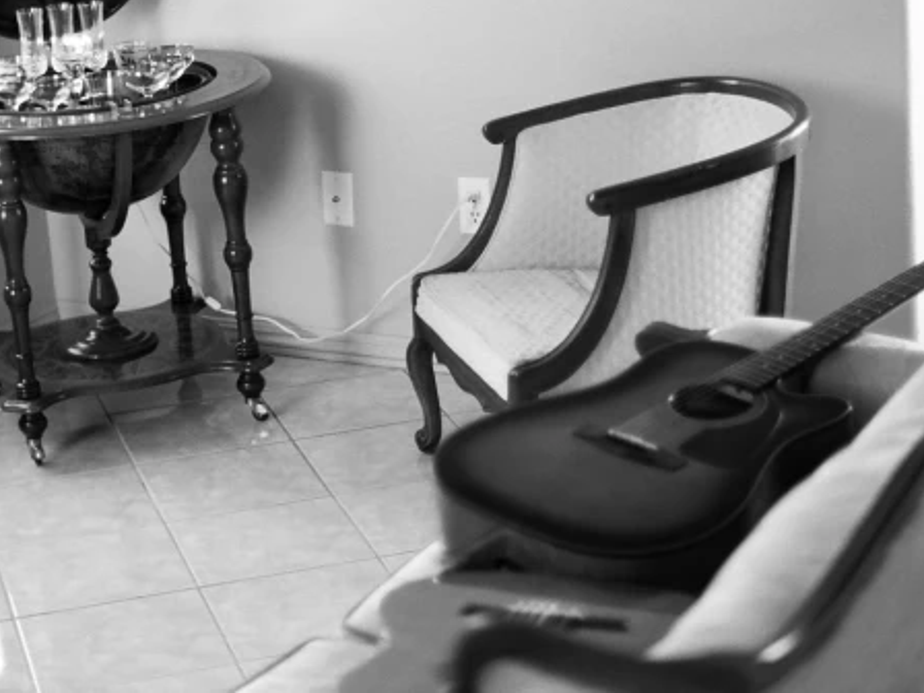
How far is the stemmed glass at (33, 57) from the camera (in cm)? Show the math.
Edges: (31, 7), (35, 95)
Physical size: about 18.0 cm
Apparent size = sqrt((35 - 31)^2 + (95 - 7)^2) = 88 px
Focal length: about 1890 px
Distance from the camera = focal length * physical size / apparent size = 1890 * 18.0 / 88 = 386.6 cm
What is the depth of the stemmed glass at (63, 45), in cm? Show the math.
Edges: (63, 2), (70, 80)
Physical size: about 16.0 cm
Apparent size = sqrt((70 - 63)^2 + (80 - 2)^2) = 78 px
Distance from the camera = focal length * physical size / apparent size = 1890 * 16.0 / 78 = 387.7 cm
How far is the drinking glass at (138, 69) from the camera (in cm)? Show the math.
Edges: (142, 42), (142, 98)
Physical size: about 11.4 cm
Apparent size = 98 - 42 = 56 px
Distance from the camera = focal length * physical size / apparent size = 1890 * 11.4 / 56 = 384.8 cm
